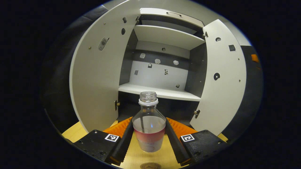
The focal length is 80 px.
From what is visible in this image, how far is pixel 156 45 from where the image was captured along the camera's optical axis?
1.883 feet

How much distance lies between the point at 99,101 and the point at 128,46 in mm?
388

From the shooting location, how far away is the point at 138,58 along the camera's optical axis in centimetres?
59.2

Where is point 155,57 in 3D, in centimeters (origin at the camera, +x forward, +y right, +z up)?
(59.0, 4.1, 26.7)

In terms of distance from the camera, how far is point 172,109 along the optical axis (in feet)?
1.759

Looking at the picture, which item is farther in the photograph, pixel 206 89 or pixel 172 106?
pixel 172 106

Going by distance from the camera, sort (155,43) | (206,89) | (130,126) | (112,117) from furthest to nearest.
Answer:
(155,43) → (206,89) → (112,117) → (130,126)

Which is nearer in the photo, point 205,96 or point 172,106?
point 205,96

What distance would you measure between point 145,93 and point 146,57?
552mm

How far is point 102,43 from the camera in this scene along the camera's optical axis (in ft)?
0.469

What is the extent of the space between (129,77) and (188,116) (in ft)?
1.836

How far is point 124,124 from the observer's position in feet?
0.352

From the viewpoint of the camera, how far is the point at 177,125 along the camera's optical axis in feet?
0.333

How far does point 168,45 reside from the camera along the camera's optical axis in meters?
0.573

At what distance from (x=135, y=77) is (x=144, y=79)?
79mm

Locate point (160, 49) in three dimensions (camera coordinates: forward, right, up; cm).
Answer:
(58.0, 8.5, 35.4)

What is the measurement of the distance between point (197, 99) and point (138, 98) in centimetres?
43.8

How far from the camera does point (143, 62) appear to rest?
1.960 ft

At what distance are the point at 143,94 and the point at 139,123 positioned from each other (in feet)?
0.179

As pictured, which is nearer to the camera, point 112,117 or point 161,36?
point 112,117

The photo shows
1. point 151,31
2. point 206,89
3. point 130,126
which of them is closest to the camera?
point 130,126

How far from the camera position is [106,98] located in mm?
232

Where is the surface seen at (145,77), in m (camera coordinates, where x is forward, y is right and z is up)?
(0.615, -0.037, 0.075)
